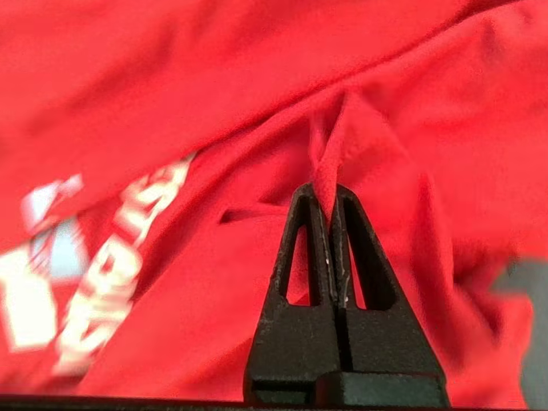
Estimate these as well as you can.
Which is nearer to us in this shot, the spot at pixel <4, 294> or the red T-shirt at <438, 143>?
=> The red T-shirt at <438, 143>.
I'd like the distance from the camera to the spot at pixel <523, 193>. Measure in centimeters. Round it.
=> About 13 centimeters.
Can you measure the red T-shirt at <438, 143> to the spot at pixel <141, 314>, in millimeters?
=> About 131 millimeters.
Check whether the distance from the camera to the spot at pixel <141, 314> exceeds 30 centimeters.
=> No.
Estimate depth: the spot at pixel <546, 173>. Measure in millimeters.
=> About 128 millimeters.
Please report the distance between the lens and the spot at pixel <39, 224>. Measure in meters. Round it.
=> About 0.15 meters.
